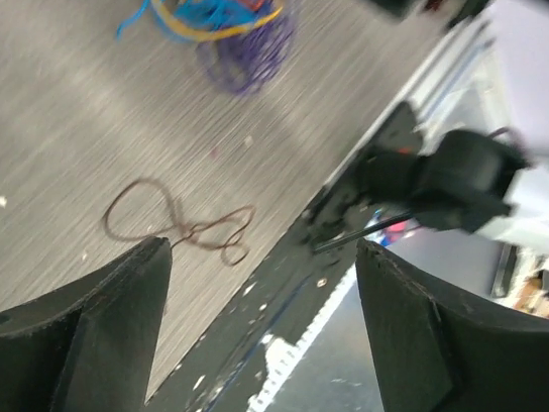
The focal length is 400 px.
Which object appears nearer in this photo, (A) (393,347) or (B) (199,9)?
(A) (393,347)

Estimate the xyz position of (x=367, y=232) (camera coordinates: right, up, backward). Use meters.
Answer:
(0.100, -0.029, -0.426)

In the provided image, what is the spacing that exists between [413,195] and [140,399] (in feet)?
1.016

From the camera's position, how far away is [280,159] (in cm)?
37.0

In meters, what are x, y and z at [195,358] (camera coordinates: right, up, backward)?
(-0.070, -0.135, -0.350)

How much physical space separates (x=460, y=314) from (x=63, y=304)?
0.081 metres

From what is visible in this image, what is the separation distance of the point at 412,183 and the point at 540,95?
0.359 meters

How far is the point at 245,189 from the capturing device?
0.351m

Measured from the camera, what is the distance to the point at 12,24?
227 millimetres

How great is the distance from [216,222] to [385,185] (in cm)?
18.0

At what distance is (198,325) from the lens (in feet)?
1.137

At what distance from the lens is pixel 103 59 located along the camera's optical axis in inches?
10.26

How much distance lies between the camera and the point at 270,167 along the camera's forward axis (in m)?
0.365

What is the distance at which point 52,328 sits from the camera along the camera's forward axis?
6.9 centimetres

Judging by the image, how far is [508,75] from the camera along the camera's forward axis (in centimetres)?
59.0

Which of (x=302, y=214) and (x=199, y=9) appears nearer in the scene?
(x=199, y=9)

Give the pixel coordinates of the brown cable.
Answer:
(180, 222)

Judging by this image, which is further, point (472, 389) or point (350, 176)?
point (350, 176)
